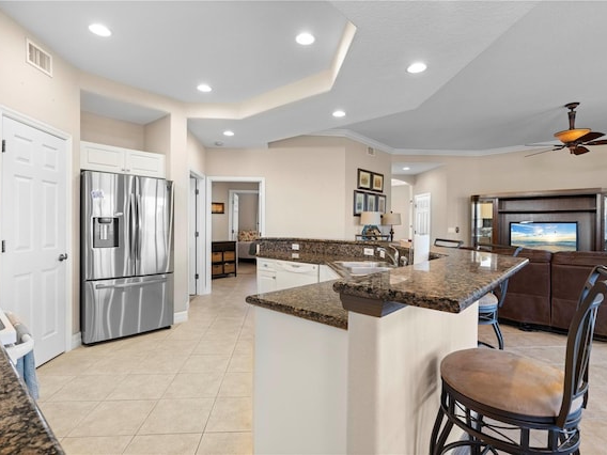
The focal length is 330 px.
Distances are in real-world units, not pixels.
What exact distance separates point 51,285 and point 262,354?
242 centimetres

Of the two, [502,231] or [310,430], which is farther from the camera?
[502,231]

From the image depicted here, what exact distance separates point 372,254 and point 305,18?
222cm

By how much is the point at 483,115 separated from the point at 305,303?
449 centimetres

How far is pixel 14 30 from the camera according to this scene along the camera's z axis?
236 cm

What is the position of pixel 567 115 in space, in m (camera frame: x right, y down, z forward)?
(3.57, -1.51, 4.43)

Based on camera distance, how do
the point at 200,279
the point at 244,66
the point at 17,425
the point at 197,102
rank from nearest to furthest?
the point at 17,425, the point at 244,66, the point at 197,102, the point at 200,279

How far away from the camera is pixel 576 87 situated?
355 centimetres

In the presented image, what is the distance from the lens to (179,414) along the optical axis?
6.70ft

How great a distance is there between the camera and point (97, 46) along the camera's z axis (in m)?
2.66

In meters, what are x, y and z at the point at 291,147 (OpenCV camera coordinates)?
(-0.20, -1.29, 5.32)

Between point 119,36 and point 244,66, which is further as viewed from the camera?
point 244,66

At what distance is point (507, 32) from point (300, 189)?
3347 millimetres

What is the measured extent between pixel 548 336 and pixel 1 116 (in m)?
5.20

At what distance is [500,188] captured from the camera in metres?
6.47

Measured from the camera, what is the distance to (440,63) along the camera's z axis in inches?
96.4

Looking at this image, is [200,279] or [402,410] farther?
[200,279]

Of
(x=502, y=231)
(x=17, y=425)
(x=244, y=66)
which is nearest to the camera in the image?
(x=17, y=425)

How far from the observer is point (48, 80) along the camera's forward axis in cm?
272

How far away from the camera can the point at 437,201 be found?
23.3 ft

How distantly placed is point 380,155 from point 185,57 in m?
4.23

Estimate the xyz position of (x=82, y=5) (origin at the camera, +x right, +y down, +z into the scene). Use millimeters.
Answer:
(-1475, -1482, 2181)

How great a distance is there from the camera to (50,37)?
2555mm
